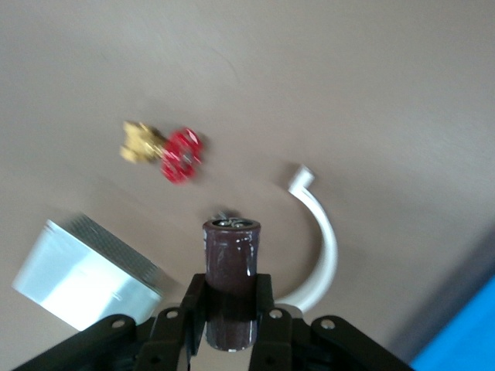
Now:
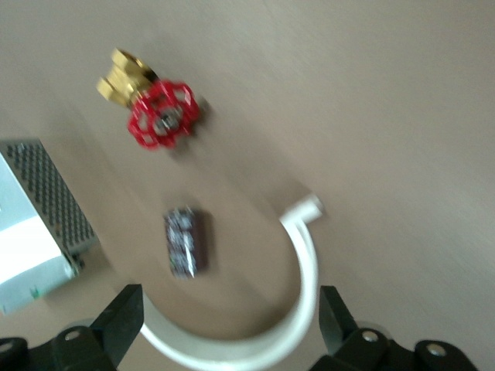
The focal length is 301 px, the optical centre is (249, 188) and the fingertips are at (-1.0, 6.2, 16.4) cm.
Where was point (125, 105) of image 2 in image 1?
[147, 160]
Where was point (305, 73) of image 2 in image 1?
[263, 88]
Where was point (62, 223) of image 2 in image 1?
[130, 264]
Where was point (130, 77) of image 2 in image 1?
[143, 138]
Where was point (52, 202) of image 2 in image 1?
[116, 252]
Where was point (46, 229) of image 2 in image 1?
[121, 270]
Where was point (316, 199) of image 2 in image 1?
[306, 168]
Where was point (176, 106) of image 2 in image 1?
[188, 146]
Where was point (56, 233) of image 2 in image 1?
[130, 271]
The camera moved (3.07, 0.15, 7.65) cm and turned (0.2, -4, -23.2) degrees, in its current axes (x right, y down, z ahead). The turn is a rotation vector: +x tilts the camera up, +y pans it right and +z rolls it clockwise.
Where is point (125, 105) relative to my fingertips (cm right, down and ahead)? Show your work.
Same point in image 1: (147, 160)
Lens distortion: small
Corrected for the turn = (147, 160) rotated by (-0.2, 4, 23.2) degrees = (188, 129)
Disparity in x = 188 - 125 = 63 px
Pixels from centre = 188 - 249 = -61 px
Depth = (focal length × move right - pixels from centre × move ahead) / disparity = (301 × 3.07 - (-61) × 7.65) / 63 = (924.07 - (-466.65)) / 63 = 1390.72 / 63 = 22.1 cm
Right of the camera = (x - centre x) × depth / focal length = (125 - 249) × 22.1 / 301 = -9.1 cm
Down from the camera = (y - centre y) × depth / focal length = (105 - 188) × 22.1 / 301 = -6.1 cm
From the fingertips = (right, down, depth) - fingertips = (-9.1, -6.1, 22.1) - (-1.0, 6.2, 16.4) = (-8.1, -12.3, 5.7) cm
If I closed now, would that point be between the fingertips? no
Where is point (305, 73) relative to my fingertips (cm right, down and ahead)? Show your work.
Same point in image 1: (263, 88)
Lens distortion: small
Corrected for the turn = (263, 88) rotated by (-0.2, 4, 23.2) degrees = (322, 106)
Disparity in y = 106 - 73 = 33 px
Pixels from centre = 106 - 188 = -82 px
Depth = (focal length × move down - pixels from centre × move ahead) / disparity = (301 × 0.15 - (-82) × 7.65) / 33 = (45.15 - (-627.3)) / 33 = 672.45 / 33 = 20.4 cm
Right of the camera = (x - centre x) × depth / focal length = (305 - 249) × 20.4 / 301 = 3.8 cm
Down from the camera = (y - centre y) × depth / focal length = (73 - 188) × 20.4 / 301 = -7.8 cm
From the fingertips = (right, down, depth) - fingertips = (3.8, -7.8, 20.4) - (-1.0, 6.2, 16.4) = (4.8, -14.0, 4.0) cm
If I closed now, would that point be between the fingertips? no
